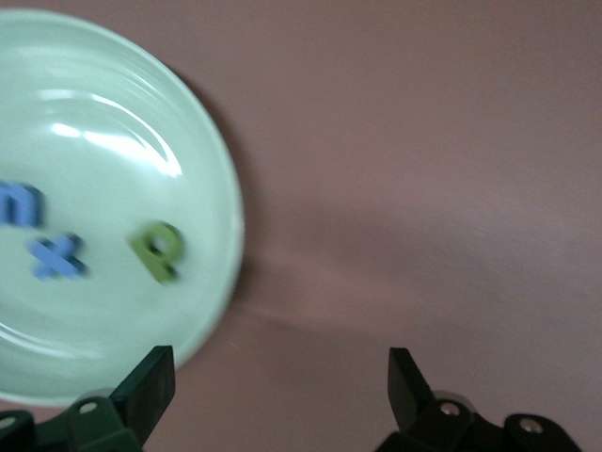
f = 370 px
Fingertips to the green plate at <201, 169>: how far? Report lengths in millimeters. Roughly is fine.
109 mm
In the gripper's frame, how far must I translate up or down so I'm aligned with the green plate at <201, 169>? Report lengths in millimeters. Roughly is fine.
up: 91 mm
